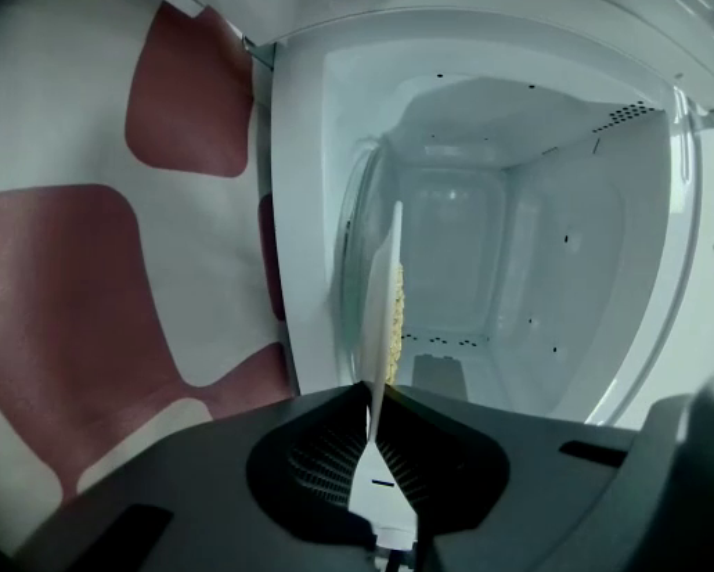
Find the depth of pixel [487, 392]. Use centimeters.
Around 23.3 centimeters.
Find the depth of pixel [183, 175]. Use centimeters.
Around 6.2 centimeters.
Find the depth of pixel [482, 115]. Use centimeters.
Around 13.0 centimeters.
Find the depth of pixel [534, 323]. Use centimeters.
Around 21.5 centimeters.
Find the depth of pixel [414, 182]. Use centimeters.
Around 27.5 centimeters.
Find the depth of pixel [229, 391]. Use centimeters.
Around 9.4 centimeters.
